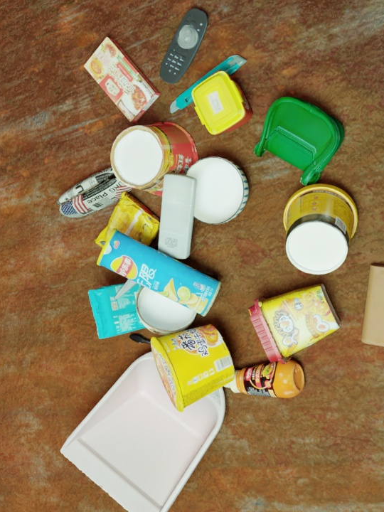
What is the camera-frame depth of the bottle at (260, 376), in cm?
115.1
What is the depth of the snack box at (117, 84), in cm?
123.3
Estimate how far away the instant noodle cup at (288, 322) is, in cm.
108.7
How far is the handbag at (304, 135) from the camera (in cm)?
106.9
